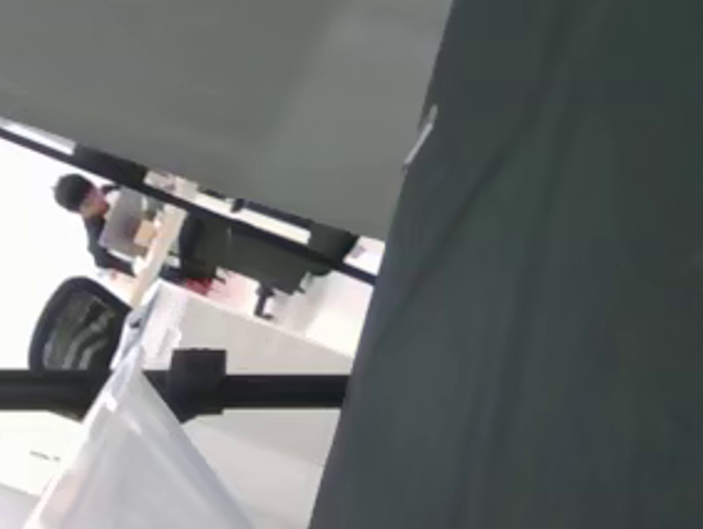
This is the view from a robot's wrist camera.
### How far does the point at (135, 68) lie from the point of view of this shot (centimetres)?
205.3 centimetres

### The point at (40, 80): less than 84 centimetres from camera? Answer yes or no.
no

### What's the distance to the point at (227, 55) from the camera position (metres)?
2.016 metres

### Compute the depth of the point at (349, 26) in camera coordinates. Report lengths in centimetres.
195.1 centimetres

